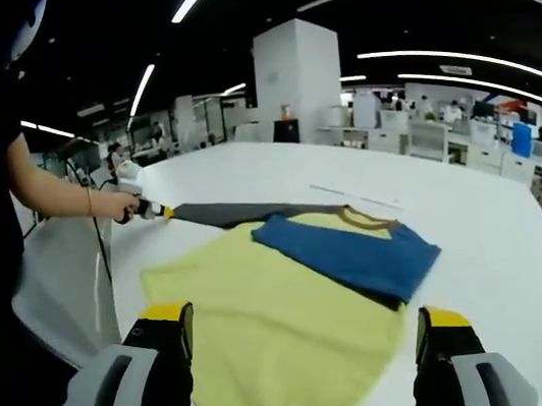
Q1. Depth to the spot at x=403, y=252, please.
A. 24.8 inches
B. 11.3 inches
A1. B

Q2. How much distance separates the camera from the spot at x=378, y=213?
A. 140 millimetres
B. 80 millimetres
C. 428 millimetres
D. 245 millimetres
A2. C

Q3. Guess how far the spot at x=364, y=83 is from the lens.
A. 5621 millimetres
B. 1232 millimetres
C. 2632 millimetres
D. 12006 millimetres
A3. A

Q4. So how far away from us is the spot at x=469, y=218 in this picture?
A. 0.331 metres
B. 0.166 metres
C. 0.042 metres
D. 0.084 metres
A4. A

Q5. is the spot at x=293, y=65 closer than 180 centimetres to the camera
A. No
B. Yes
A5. A

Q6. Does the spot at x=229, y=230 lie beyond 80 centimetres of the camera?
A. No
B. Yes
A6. A

